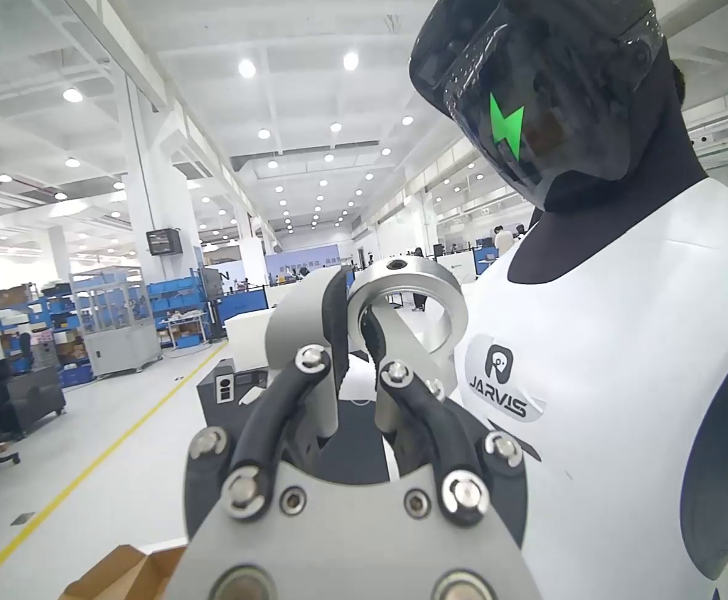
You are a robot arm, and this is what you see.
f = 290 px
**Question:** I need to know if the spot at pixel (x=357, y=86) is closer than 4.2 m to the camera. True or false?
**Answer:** False.

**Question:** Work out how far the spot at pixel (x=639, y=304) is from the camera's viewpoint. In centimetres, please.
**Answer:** 19.0

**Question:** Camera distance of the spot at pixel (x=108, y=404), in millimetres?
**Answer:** 3647

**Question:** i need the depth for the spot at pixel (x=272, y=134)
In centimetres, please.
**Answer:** 646.0

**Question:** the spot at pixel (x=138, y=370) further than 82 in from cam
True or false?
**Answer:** True.

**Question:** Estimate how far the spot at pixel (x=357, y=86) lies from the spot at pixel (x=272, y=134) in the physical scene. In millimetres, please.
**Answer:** 2212

